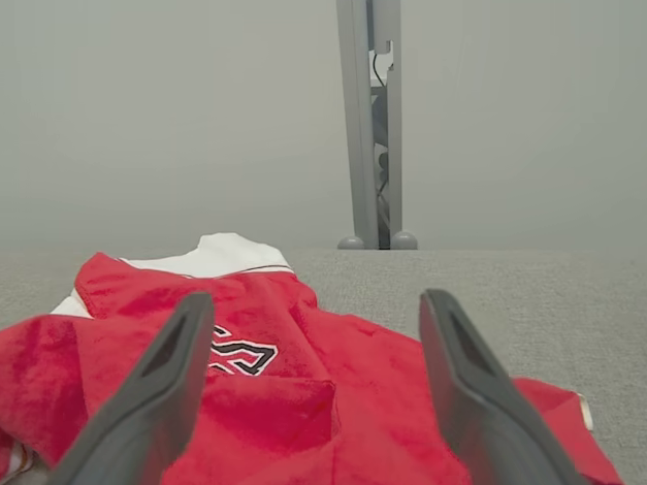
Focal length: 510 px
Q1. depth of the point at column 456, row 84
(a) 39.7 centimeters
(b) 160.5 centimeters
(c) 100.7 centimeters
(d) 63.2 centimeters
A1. d

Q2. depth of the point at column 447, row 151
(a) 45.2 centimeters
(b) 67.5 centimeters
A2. b

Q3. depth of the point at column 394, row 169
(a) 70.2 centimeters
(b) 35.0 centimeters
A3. a

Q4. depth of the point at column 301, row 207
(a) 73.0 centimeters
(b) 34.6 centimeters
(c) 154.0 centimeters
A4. a

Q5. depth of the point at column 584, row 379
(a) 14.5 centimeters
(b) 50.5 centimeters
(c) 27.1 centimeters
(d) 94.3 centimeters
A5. c

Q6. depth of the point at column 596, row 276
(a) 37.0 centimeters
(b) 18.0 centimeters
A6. a

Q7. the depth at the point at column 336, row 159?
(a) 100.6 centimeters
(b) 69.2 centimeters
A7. b

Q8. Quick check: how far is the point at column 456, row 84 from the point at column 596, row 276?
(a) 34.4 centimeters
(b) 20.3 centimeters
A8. a

